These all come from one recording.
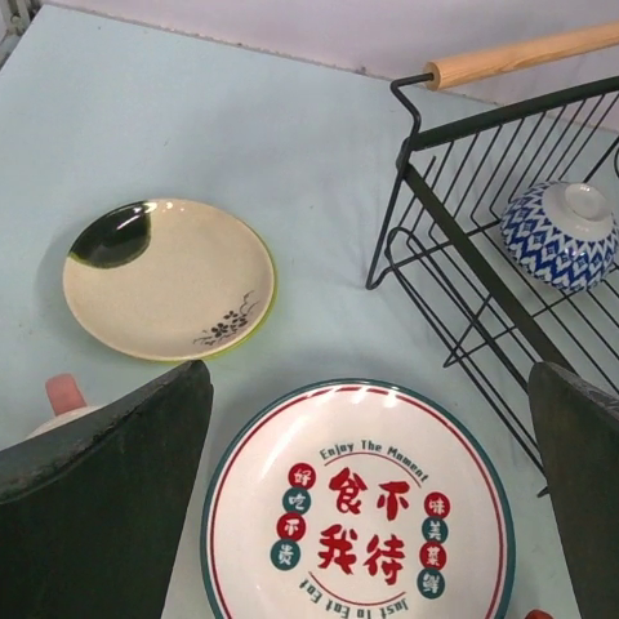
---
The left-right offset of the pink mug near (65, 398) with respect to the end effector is 16.0 cm to the left.
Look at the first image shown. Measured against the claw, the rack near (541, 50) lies right.
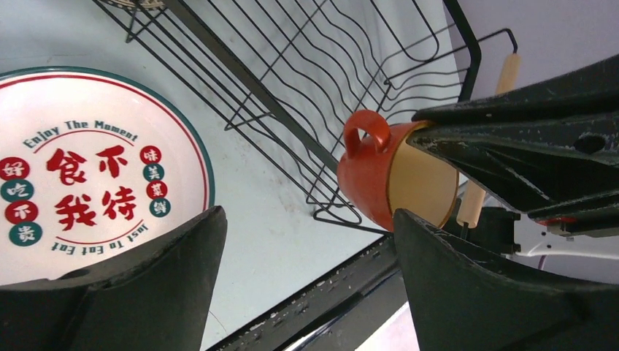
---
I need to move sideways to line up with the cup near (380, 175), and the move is 3.7 cm to the right.
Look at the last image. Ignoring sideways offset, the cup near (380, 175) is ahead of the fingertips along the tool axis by 1.9 cm.
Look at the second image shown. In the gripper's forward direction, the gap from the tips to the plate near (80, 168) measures 8.8 cm.
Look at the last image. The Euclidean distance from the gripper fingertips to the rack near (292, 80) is 30.2 cm.
